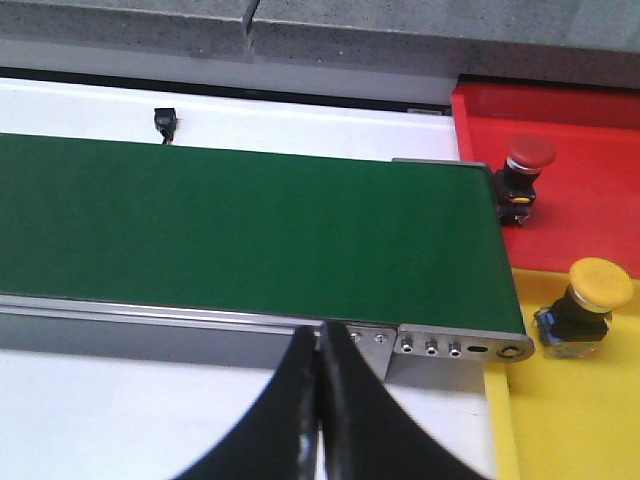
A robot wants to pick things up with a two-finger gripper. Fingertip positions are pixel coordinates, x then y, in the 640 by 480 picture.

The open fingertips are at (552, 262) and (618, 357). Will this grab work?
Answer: Yes

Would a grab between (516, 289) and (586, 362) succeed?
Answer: No

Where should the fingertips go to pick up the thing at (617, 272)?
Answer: [[535, 294], [631, 323]]

